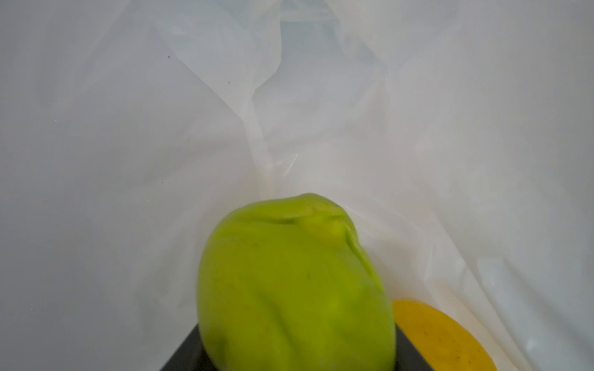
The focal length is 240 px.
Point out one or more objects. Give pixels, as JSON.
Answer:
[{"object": "green fruit", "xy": [291, 287]}]

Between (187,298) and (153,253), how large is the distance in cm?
3.3

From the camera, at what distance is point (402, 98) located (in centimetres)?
21.7

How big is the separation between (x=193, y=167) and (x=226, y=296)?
116 mm

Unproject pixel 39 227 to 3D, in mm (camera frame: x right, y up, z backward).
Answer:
(-148, -22, -136)

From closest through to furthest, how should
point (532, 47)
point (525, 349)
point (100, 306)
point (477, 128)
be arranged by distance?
point (100, 306)
point (525, 349)
point (477, 128)
point (532, 47)

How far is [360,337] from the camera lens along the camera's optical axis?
0.203 feet

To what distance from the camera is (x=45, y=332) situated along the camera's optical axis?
5.06 inches

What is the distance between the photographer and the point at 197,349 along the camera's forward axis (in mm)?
69

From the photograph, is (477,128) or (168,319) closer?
(168,319)

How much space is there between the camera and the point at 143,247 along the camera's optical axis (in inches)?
5.71

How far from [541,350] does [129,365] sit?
304 mm

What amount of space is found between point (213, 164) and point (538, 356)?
295 mm

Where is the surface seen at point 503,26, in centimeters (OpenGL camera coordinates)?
(22.6, 16.4, -25.5)

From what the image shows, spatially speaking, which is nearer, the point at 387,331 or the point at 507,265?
the point at 387,331

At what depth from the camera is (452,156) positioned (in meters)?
0.218

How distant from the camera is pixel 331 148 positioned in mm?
186

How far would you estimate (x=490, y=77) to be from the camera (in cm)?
25.2
